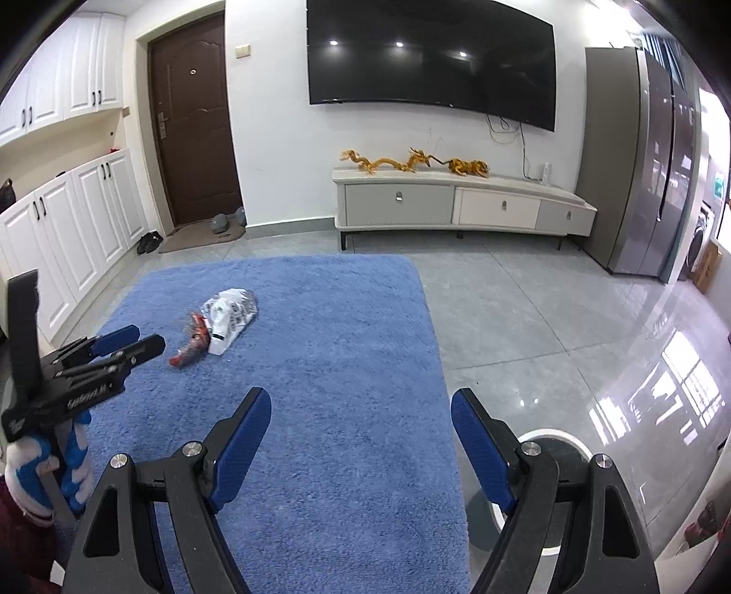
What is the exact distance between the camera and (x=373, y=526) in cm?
17.8

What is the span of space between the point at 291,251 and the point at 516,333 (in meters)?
1.263

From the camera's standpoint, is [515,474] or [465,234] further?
[465,234]

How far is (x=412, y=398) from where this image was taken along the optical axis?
0.273 m

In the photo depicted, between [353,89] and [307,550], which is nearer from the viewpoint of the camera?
[307,550]

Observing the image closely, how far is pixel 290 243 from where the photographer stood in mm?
1664

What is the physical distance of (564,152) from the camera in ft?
4.593

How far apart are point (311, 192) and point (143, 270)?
1.368 metres

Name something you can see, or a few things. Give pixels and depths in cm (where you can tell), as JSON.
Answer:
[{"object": "round white-rimmed bin", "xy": [568, 452], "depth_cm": 40.1}, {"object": "blue rug", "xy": [347, 366], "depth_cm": 30.9}, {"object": "tall grey fridge", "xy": [658, 183]}, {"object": "red snack wrapper", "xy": [191, 343], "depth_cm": 31.2}, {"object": "crumpled white printed bag", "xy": [231, 311], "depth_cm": 34.6}]

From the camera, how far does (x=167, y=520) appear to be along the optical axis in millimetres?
161

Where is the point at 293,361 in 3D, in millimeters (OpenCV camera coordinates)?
(-77, 50, 315)

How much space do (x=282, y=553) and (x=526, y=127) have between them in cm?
220.1

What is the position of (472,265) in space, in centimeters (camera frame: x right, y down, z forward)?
(60.6, -28.7, 142.6)

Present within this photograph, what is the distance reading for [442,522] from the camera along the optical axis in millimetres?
176

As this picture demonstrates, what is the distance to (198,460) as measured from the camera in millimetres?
68

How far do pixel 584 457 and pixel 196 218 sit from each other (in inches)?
115.57

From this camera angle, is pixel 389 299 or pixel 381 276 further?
pixel 381 276

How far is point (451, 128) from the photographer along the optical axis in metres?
1.358
